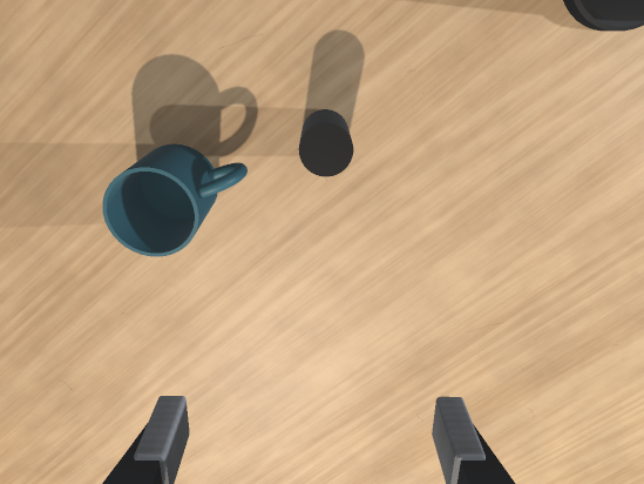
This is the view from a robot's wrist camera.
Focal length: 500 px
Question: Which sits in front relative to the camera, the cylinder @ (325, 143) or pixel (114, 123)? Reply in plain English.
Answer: Between the cylinder @ (325, 143) and pixel (114, 123), the lens is nearest to the cylinder @ (325, 143).

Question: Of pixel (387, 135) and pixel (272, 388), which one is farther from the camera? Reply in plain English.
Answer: Of pixel (272, 388) and pixel (387, 135), the more distant from the viewpoint is pixel (272, 388).

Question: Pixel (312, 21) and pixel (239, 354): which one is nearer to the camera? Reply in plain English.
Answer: Comparing pixel (312, 21) and pixel (239, 354), the smaller distance from the camera belongs to pixel (312, 21).

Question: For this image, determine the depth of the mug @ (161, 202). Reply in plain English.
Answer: Looking through the camera, the mug @ (161, 202) is about 44.4 cm away.

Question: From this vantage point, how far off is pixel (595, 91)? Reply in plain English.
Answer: The distance from the camera to pixel (595, 91) is 41.1 cm.

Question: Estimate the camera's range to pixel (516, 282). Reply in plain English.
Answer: The depth of pixel (516, 282) is 48.2 cm.

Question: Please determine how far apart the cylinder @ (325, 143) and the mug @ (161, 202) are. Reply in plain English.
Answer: distance from the cylinder @ (325, 143) to the mug @ (161, 202) is roughly 17.2 cm

